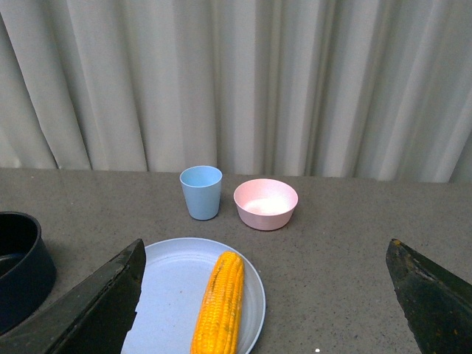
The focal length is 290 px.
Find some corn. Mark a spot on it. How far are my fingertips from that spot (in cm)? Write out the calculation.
Where the fingertips would meet: pixel (259, 246), depth ~ 10.0 cm
Corn: pixel (217, 328), depth ~ 31.5 cm
Ahead = object depth - fingertip depth = 31.5 - 10.0 = 21.5 cm
Right of the fingertips ~ -2.8 cm
Down from the fingertips ~ 13.7 cm
Distance = sqrt(ahead**2 + right**2 + down**2) = sqrt(21.5**2 + (-2.8)**2 + 13.7**2) = 25.6 cm
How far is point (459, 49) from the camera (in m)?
0.565
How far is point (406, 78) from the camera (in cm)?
58.7
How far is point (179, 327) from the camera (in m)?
0.367
